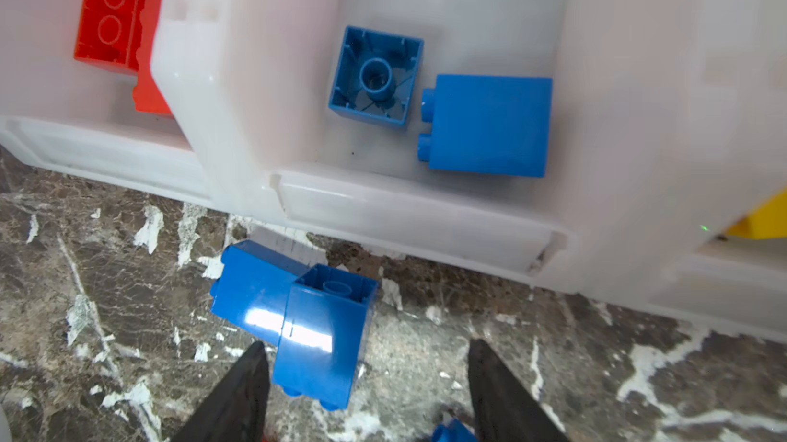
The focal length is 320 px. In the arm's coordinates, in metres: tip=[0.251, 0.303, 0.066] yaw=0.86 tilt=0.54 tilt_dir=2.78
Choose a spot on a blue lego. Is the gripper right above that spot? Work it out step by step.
Blue lego: pixel (488, 116)
Where the gripper would land: (388, 295)
Offset right in the picture ≈ 0.039 m
Offset up in the picture ≈ 0.069 m
Picture right, in the arm's axes = (cos(yaw), sin(yaw)) = (cos(0.86), sin(0.86)) = (0.652, 0.758)
Picture up, in the arm's axes = (-sin(yaw), cos(yaw)) = (-0.758, 0.652)
Move = offset right × picture right + offset up × picture up = 0.039 × (0.652, 0.758) + 0.069 × (-0.758, 0.652) = (-0.027, 0.075) m
Goal = tip + move = (0.251, 0.303) + (-0.027, 0.075) = (0.224, 0.378) m
Distance to move = √((-0.027)² + 0.075²) = 0.080 m
Lined up (within 0.02 m)? 0.080 ≥ 0.02, so no
